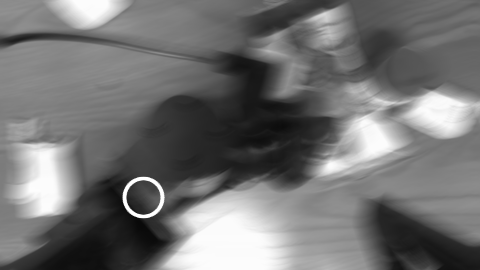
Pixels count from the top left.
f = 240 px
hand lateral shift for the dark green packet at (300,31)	right: 9.5 cm
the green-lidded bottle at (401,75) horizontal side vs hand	right
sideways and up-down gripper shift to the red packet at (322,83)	right: 10.4 cm and up: 0.2 cm
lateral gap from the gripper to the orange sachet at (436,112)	right: 27.3 cm
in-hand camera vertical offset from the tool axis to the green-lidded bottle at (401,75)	up: 1.4 cm
